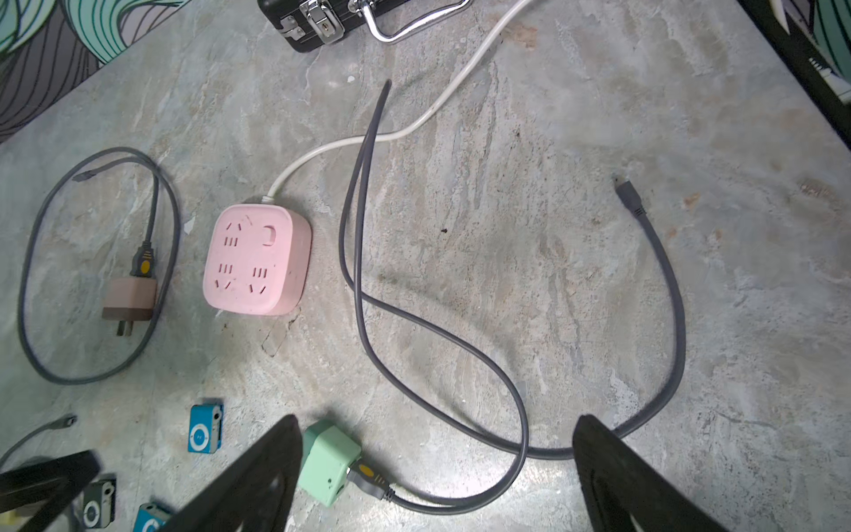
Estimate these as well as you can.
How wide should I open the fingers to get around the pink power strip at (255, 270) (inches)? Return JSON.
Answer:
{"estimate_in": 4}
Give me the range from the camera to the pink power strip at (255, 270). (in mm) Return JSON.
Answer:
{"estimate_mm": 284}
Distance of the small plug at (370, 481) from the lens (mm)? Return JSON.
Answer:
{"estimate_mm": 237}
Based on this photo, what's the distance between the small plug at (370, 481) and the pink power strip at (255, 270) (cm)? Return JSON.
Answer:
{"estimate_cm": 20}
